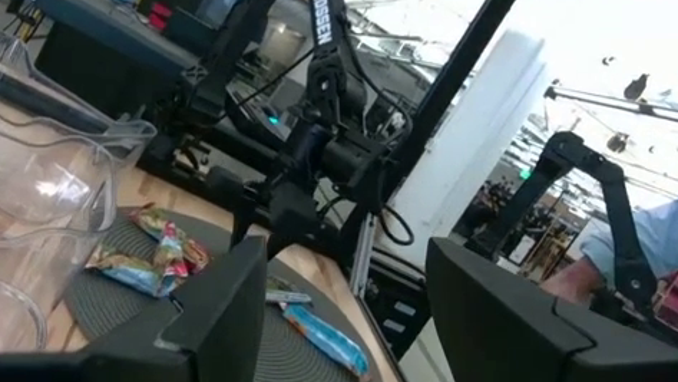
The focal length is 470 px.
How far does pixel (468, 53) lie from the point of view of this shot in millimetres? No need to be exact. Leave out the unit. 710
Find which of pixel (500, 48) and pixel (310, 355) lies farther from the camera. pixel (500, 48)
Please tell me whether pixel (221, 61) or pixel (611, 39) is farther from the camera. pixel (611, 39)
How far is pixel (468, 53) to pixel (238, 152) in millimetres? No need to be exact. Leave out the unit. 390
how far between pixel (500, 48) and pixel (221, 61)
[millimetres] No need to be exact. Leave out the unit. 3180
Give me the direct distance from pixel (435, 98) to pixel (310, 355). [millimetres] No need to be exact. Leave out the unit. 458
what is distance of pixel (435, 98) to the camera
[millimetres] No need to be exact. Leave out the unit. 728
